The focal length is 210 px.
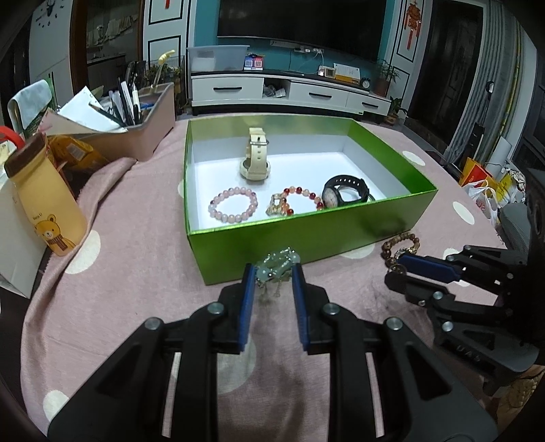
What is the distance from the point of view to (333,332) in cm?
6.9

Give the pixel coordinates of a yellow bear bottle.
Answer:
[44,207]

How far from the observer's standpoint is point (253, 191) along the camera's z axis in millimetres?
266

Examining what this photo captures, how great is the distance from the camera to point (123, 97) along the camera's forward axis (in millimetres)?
253

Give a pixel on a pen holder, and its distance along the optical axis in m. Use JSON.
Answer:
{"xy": [136, 116], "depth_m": 0.270}

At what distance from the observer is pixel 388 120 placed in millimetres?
2075

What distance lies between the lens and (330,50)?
5.129 feet

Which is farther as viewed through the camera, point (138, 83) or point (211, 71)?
point (211, 71)

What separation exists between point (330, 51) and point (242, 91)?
1049mm

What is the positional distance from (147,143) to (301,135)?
258 mm

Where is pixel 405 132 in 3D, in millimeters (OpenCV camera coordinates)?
(1682, -1061, 2105)

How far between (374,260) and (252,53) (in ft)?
6.760

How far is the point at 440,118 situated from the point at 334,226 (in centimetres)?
319.5

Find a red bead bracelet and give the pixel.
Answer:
(293, 201)

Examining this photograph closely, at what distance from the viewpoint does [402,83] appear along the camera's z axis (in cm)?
188.3

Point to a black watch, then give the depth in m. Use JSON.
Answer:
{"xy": [346, 192], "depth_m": 0.287}

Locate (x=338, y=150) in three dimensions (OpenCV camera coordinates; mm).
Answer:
(124, -124, 367)

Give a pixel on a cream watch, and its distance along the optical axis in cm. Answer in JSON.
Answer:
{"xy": [255, 160], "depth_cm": 24.4}

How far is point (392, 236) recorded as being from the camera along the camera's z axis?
236mm

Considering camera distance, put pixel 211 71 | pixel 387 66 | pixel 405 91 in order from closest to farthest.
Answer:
pixel 211 71, pixel 387 66, pixel 405 91

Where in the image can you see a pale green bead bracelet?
[278,262]

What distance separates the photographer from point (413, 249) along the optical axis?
0.698 feet

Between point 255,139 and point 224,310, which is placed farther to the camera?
point 255,139
